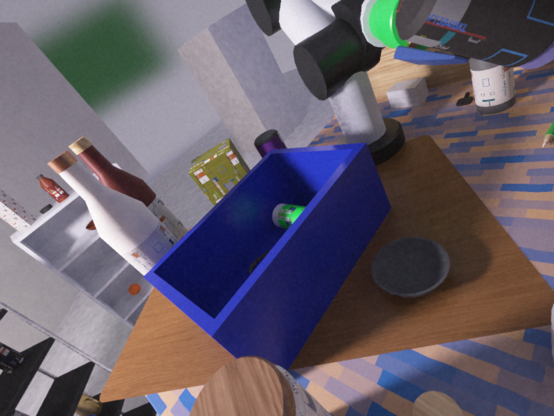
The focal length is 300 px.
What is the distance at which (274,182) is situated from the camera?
548 millimetres

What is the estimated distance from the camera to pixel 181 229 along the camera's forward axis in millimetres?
608

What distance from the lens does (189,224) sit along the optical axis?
9.199 ft

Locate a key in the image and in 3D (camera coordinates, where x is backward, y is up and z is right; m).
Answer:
[465, 100], at (-0.579, 0.207, 0.362)

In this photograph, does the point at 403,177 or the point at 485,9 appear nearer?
the point at 485,9

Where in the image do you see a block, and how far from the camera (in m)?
(408, 93), 0.654 m

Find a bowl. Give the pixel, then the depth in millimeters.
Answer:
(410,267), 363 millimeters

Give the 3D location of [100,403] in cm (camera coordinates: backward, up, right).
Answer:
(-126.3, -81.9, -74.3)

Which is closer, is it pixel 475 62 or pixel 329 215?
pixel 329 215

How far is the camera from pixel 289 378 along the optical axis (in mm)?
209

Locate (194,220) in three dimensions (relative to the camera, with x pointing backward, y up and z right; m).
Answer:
(-2.821, -0.114, -0.776)

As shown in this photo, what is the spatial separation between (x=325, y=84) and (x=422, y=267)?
0.311 m

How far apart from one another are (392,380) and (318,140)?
0.599 metres

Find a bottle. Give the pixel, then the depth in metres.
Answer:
[118,216], 0.421 metres

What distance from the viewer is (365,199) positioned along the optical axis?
0.414 m

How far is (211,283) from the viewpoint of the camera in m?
0.484

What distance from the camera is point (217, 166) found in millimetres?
552

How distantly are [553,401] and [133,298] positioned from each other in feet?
6.416

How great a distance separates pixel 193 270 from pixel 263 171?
0.203 metres

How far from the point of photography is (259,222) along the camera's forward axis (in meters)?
0.535

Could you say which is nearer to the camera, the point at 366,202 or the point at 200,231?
the point at 366,202
